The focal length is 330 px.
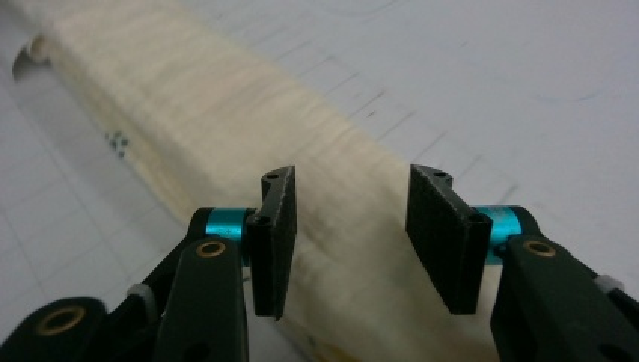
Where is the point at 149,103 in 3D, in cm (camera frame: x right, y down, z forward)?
(-7.7, -3.5, 14.8)

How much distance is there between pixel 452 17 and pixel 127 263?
23.3 centimetres

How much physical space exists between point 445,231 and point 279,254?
0.04 meters

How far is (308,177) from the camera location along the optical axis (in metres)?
0.12

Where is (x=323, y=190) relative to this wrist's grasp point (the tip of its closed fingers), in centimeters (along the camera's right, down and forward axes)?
(-0.7, -0.3, 0.2)

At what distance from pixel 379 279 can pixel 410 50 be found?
151mm

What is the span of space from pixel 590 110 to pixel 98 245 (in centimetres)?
24.1

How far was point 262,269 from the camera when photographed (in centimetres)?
6.9

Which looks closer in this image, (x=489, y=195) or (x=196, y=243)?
(x=196, y=243)

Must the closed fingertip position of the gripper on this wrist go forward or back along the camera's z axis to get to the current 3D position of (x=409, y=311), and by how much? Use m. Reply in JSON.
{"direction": "back", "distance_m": 0.022}

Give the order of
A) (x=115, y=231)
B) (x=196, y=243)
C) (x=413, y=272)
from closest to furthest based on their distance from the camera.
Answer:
(x=196, y=243)
(x=413, y=272)
(x=115, y=231)

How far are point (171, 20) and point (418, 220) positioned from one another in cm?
17.9

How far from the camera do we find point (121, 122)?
0.15 m

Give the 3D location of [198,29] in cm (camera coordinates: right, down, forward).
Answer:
(-6.8, -8.5, 18.3)

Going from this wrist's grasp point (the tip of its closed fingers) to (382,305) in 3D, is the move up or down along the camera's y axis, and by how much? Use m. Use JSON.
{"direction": "down", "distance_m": 0.028}

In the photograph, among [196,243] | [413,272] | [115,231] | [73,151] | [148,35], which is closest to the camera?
[196,243]

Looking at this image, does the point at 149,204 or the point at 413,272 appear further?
the point at 149,204

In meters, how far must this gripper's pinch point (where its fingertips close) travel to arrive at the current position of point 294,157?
0.03

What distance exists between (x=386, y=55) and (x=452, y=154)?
76 millimetres

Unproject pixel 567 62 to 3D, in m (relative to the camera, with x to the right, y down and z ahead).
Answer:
(0.148, -0.070, 0.194)

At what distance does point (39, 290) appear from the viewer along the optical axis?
11.5 centimetres

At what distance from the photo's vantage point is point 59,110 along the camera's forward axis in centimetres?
16.1

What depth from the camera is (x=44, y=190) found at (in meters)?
0.14

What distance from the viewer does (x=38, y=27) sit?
0.597ft

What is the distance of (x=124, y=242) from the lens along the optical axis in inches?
4.92

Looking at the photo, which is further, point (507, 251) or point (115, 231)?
point (115, 231)

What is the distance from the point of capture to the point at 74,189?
5.39 inches
